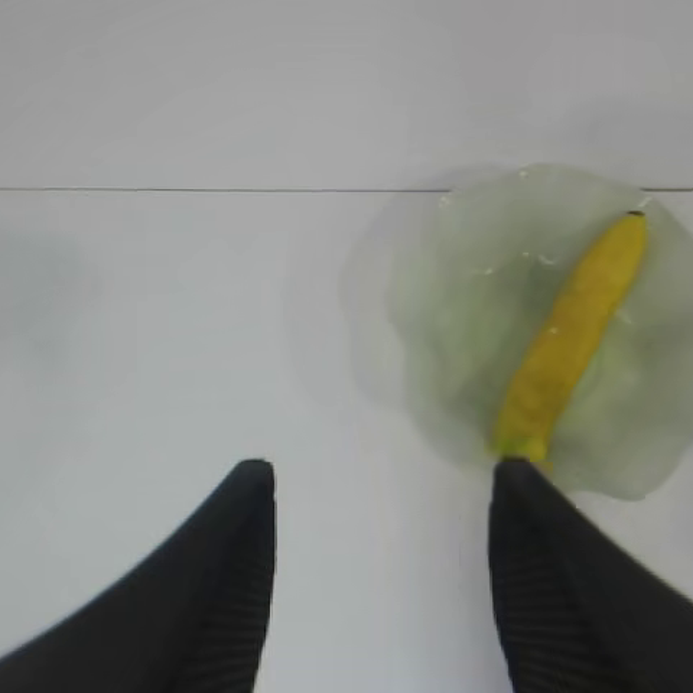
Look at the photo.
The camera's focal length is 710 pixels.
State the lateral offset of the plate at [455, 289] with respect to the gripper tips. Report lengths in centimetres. 5.4 centimetres right.
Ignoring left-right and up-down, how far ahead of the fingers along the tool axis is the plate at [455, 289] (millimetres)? 361 millimetres.
